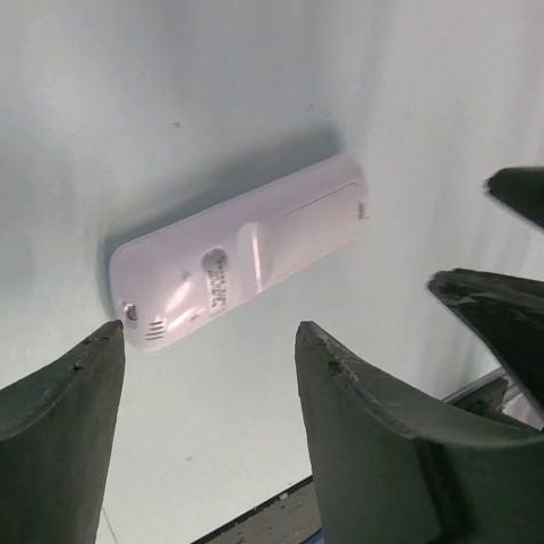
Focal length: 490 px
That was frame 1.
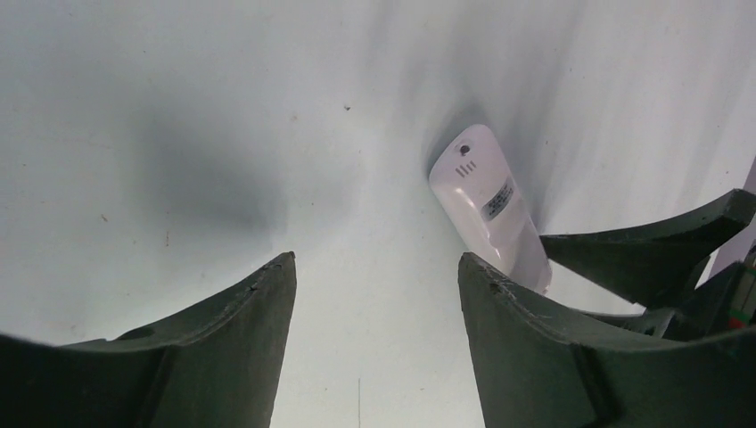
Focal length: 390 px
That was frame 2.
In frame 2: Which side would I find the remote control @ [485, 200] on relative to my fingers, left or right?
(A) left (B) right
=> B
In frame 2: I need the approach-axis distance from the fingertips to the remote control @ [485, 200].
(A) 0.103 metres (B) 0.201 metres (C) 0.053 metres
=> C
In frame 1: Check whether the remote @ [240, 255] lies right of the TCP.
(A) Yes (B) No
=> A
